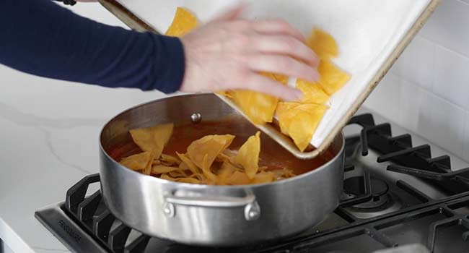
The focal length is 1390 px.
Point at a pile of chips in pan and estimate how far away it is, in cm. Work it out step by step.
Location: (200, 160)
Endpoints: (123, 158), (291, 171)
Apparent span = √((291 - 123)² + (171 - 158)²) = 169 px
True span ≈ 22.3 cm
Distance from the camera = focal length · true span / apparent span = 1390 · 22.3 / 169 = 183.4 cm
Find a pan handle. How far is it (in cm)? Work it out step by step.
Location: (213, 204)
Endpoints: (164, 202), (258, 205)
Apparent span = √((258 - 164)² + (205 - 202)²) = 94 px
True span ≈ 10.9 cm
Distance from the camera = focal length · true span / apparent span = 1390 · 10.9 / 94 = 161.2 cm
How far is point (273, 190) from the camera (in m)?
1.642
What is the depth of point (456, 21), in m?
1.981
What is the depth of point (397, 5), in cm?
169.1
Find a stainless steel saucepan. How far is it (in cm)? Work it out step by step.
Location: (211, 200)
Endpoints: (100, 163), (332, 209)
Apparent span = √((332 - 100)² + (209 - 163)²) = 237 px
True span ≈ 28.3 cm
Distance from the camera = focal length · true span / apparent span = 1390 · 28.3 / 237 = 166.0 cm
